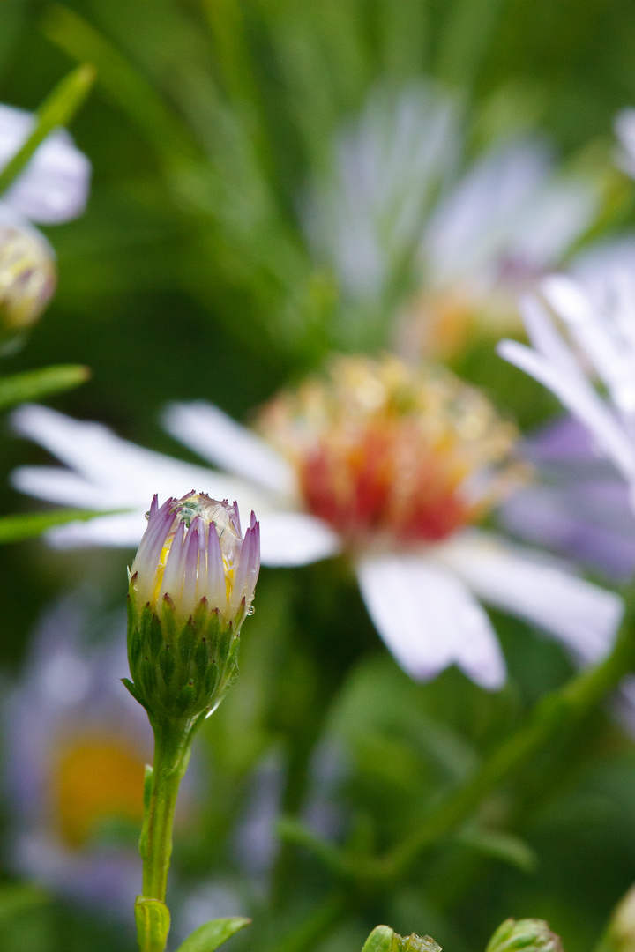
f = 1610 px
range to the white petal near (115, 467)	5.8 cm
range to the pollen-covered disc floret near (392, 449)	6.7 cm
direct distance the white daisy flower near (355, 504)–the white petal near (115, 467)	1.1 cm
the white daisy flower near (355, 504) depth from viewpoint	6.4 cm
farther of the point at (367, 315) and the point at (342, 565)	the point at (367, 315)
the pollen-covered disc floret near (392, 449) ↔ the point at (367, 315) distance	2.2 cm
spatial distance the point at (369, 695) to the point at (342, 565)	1.8 cm
